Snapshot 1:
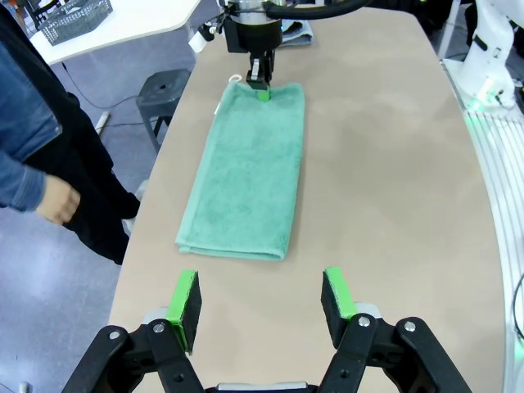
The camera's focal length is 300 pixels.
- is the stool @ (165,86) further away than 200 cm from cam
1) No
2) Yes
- 1)
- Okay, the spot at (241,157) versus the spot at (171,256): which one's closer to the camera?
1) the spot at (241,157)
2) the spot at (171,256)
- 2)
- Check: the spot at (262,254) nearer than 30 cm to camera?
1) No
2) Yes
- 1)
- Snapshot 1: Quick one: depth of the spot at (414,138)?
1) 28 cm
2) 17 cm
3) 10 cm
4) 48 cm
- 4)
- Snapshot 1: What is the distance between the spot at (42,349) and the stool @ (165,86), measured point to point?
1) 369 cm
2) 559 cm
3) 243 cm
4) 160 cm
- 4)
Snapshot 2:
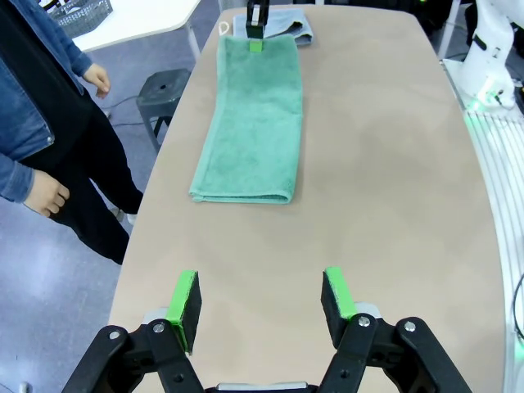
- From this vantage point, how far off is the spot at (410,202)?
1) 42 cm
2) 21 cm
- 1)
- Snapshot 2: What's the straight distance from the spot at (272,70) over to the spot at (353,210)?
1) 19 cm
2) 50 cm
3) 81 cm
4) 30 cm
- 4)
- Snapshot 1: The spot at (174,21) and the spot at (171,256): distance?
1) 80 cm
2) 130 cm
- 1)
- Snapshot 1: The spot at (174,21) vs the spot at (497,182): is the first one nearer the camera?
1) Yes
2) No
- 2)
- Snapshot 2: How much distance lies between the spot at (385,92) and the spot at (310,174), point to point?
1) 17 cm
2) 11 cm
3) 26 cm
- 3)
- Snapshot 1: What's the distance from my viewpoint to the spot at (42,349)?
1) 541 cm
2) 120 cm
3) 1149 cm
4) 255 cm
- 2)
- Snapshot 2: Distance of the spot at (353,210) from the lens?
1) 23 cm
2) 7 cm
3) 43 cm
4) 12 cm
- 3)
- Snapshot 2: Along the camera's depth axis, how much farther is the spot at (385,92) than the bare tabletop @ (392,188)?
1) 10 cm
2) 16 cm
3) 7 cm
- 1)
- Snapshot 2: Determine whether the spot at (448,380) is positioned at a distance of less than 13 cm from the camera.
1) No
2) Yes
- 2)
